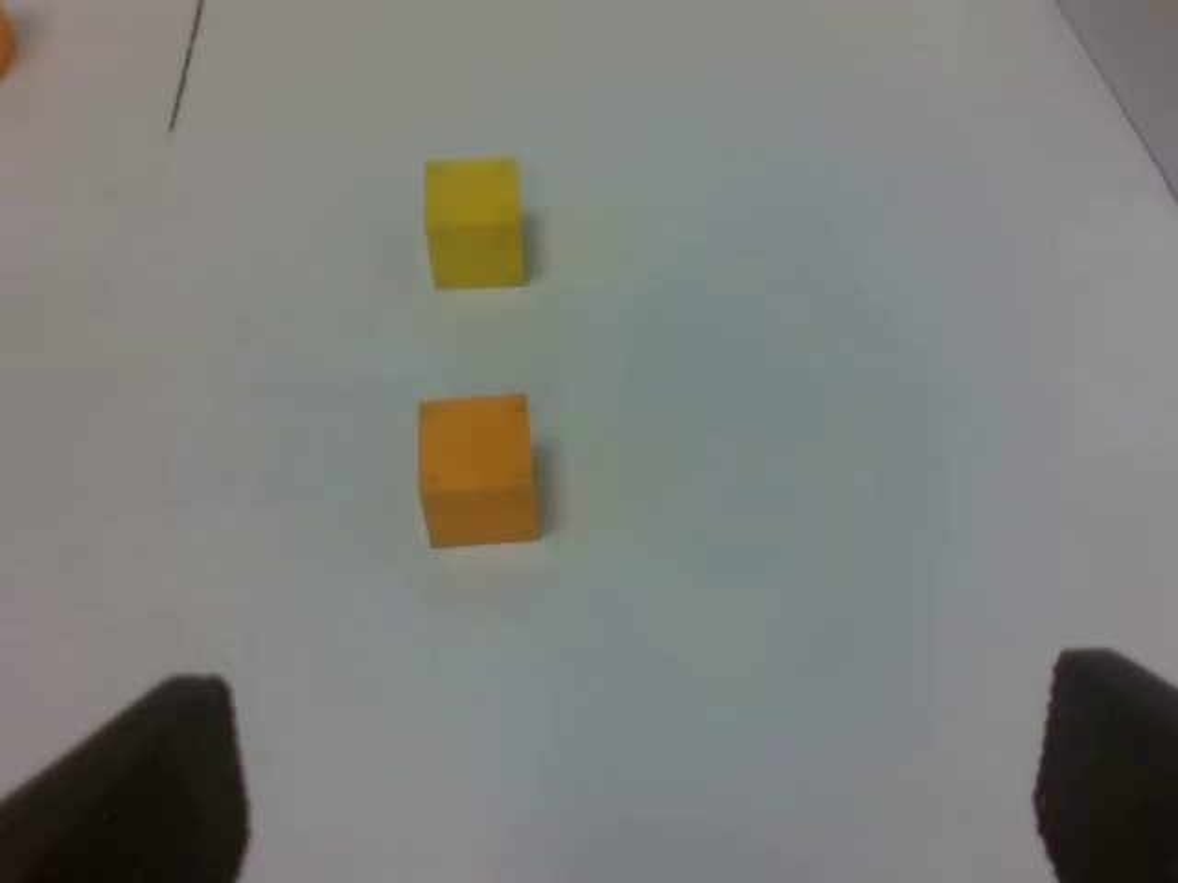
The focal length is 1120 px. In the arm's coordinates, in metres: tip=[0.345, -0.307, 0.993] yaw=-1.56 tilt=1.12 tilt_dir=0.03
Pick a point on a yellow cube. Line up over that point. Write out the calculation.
Yellow cube: at (472, 194)
Going straight down, the gripper lands: below the picture
Gap right in the picture ≈ -0.049 m
Gap up in the picture ≈ 0.334 m
Picture right, in the arm's axes = (cos(yaw), sin(yaw)) = (cos(-1.56), sin(-1.56)) = (0.011, -1.000)
Picture up, in the arm's axes = (-sin(yaw), cos(yaw)) = (1.000, 0.011)
Move = gap right * picture right + gap up * picture up = -0.049 * (0.011, -1.000) + 0.334 * (1.000, 0.011) = (0.333, 0.053) m
Goal = tip + move = (0.345, -0.307) + (0.333, 0.053) = (0.678, -0.254) m
Length of the move = sqrt(0.333^2 + 0.053^2) = 0.337 m
Already lined up (within 0.02 m)? 0.337 >= 0.02, so no
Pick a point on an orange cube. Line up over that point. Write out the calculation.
Orange cube: at (475, 482)
Going straight down, the gripper lands: below the picture
Gap right in the picture ≈ -0.041 m
Gap up in the picture ≈ 0.185 m
Picture right, in the arm's axes = (cos(yaw), sin(yaw)) = (cos(-1.56), sin(-1.56)) = (0.011, -1.000)
Picture up, in the arm's axes = (-sin(yaw), cos(yaw)) = (1.000, 0.011)
Move = gap right * picture right + gap up * picture up = -0.041 * (0.011, -1.000) + 0.185 * (1.000, 0.011) = (0.185, 0.043) m
Goal = tip + move = (0.345, -0.307) + (0.185, 0.043) = (0.530, -0.264) m
Length of the move = sqrt(0.185^2 + 0.043^2) = 0.190 m
Already lined up (within 0.02 m)? 0.190 >= 0.02, so no
